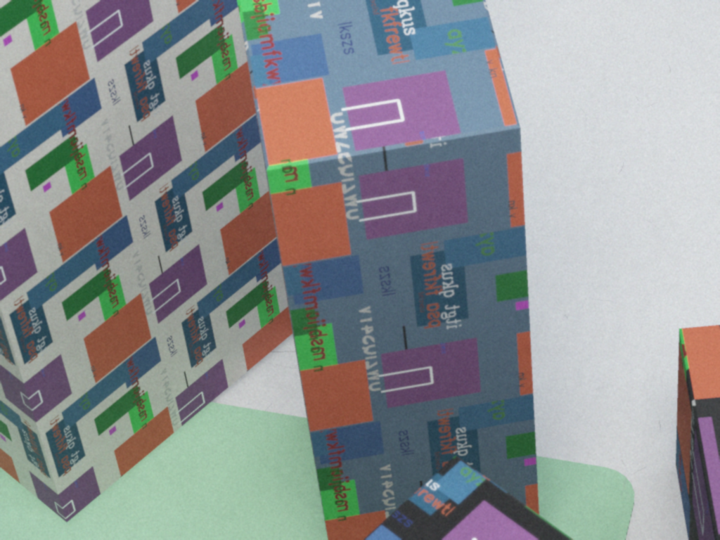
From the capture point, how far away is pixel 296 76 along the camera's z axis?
0.646m

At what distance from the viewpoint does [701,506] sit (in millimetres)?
720

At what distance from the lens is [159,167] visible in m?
0.733

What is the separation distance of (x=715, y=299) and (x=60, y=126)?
0.259 metres

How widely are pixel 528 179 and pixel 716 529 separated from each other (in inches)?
8.73

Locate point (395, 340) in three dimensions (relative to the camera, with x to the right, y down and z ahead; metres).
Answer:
(0.010, 0.020, 0.686)

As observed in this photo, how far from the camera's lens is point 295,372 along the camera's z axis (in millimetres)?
830

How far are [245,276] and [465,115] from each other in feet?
0.603

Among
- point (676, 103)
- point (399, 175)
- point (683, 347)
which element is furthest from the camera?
point (676, 103)

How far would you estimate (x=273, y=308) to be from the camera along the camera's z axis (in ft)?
2.693

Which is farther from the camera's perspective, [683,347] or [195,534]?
[195,534]

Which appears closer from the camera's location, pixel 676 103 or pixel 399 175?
pixel 399 175

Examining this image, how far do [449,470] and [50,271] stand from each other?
0.563 ft

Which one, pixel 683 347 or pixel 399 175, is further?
pixel 683 347

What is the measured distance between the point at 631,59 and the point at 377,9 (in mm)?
272

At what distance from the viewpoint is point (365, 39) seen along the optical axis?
0.653m

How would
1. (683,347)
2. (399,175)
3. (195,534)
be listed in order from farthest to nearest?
(195,534) > (683,347) > (399,175)

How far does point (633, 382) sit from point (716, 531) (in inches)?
5.21

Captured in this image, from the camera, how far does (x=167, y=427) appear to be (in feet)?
2.657

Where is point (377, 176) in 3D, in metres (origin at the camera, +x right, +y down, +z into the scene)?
(0.005, -0.025, 0.634)

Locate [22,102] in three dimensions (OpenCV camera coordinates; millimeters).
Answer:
(-93, -46, 671)

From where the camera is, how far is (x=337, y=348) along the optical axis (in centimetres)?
68.5

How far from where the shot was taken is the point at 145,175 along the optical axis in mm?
730
